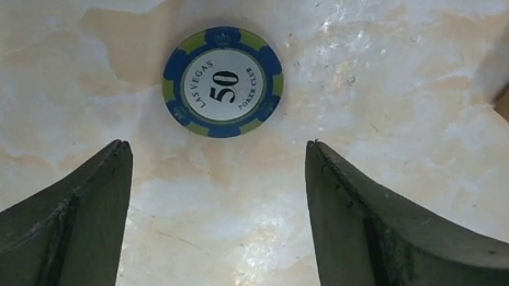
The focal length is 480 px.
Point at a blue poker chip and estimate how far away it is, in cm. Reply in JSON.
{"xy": [224, 71], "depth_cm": 15.4}
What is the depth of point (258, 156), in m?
0.172
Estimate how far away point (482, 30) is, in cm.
15.5
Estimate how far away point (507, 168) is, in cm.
18.4
